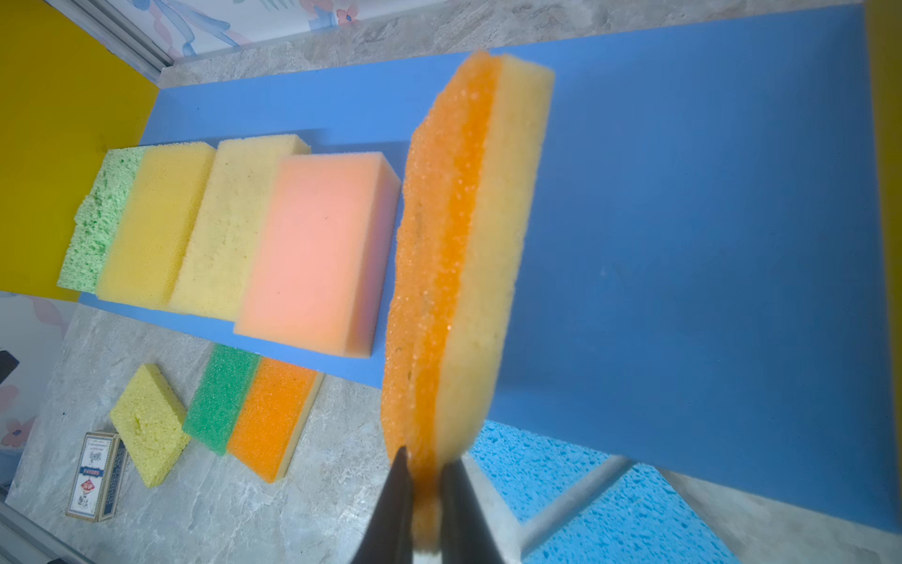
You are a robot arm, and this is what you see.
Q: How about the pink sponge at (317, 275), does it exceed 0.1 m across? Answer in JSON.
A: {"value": false}
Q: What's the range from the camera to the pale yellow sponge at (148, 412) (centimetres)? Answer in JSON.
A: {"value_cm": 38.7}
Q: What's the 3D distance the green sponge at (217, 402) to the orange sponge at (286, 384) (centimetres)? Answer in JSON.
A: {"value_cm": 9.4}
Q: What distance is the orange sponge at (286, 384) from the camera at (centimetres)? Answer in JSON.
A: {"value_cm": 33.1}
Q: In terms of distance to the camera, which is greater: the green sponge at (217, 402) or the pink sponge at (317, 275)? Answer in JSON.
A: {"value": "green sponge"}
